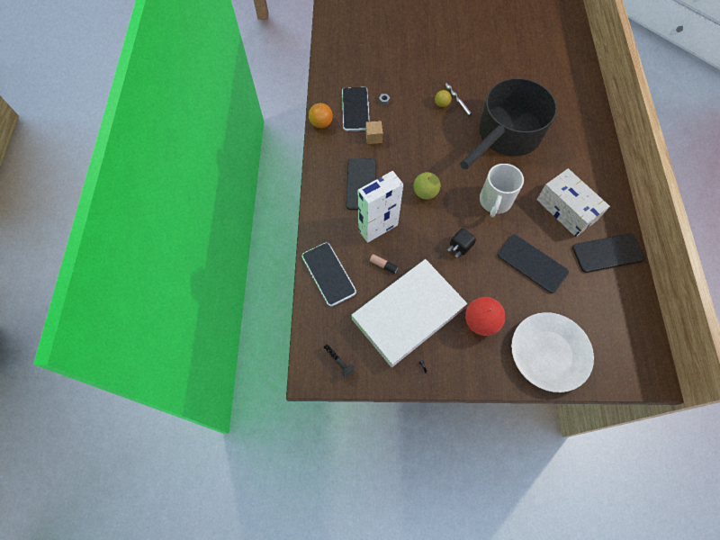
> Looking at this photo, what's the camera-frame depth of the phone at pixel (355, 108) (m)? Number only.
1.30
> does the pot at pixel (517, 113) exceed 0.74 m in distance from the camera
yes
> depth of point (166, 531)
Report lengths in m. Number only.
1.50
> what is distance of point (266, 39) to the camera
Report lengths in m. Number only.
2.33
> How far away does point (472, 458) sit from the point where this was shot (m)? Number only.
1.58
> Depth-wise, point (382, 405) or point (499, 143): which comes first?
point (499, 143)
